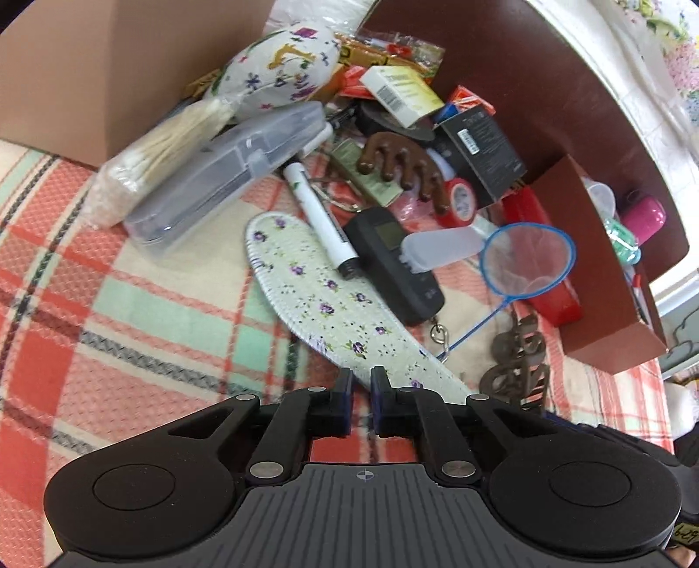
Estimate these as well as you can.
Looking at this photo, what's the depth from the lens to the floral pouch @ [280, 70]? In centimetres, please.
Roughly 15.1 centimetres
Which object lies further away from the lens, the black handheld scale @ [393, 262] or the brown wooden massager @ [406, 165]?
The brown wooden massager
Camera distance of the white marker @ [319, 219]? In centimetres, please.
Roughly 21.1 centimetres
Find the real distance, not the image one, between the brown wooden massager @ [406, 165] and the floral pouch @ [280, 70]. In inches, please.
Roughly 5.1 inches
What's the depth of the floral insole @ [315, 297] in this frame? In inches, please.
Roughly 7.5 inches
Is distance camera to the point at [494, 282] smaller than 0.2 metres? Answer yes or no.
No
